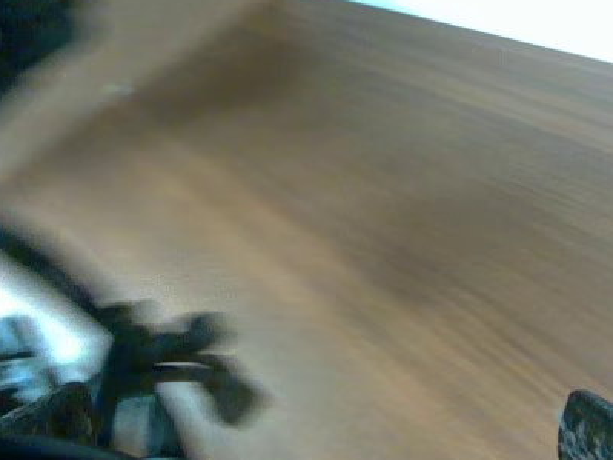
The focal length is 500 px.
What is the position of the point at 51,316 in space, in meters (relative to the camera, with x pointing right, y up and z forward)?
(-0.315, -0.107, 0.633)

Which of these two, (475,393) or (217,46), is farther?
(217,46)

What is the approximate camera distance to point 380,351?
0.46 m

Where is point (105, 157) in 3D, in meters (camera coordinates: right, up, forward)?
(-0.329, 0.118, 0.834)

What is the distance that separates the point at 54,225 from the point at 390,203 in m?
0.51

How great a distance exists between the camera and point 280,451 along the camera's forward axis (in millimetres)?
433

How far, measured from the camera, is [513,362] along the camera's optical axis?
41.4 centimetres

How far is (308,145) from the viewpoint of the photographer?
690mm

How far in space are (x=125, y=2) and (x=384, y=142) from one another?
578mm

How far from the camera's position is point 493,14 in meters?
0.70

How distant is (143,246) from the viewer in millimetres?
662

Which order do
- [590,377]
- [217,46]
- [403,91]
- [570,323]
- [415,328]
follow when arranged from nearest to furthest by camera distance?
[590,377]
[570,323]
[415,328]
[403,91]
[217,46]

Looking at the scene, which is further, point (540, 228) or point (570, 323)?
point (540, 228)

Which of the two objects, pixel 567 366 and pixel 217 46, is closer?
pixel 567 366

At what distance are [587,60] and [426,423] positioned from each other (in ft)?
1.67

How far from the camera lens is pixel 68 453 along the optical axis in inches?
3.38

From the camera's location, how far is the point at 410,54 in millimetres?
753

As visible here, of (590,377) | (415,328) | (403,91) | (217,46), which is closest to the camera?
(590,377)

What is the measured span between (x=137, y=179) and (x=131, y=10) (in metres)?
0.36

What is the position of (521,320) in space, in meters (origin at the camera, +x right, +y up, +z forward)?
(0.193, -0.081, 0.436)

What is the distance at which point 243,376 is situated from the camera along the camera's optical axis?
0.49 m

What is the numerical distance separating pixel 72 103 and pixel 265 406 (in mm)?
716

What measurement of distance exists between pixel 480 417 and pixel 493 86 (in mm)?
437
